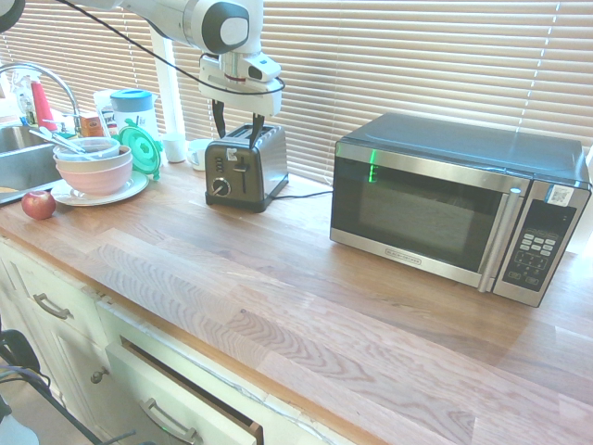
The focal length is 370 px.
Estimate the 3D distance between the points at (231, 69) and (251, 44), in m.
0.064
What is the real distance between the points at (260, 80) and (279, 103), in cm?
6.2
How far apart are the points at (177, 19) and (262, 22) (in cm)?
16.5
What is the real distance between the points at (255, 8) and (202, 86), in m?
0.222
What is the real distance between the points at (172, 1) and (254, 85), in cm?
20.9
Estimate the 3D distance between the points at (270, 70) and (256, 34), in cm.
7.1
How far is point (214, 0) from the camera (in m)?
0.610
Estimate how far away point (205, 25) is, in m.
0.614
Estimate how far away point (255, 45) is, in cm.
72.7
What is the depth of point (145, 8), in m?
0.629
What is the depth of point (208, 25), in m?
0.615
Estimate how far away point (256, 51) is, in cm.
73.4
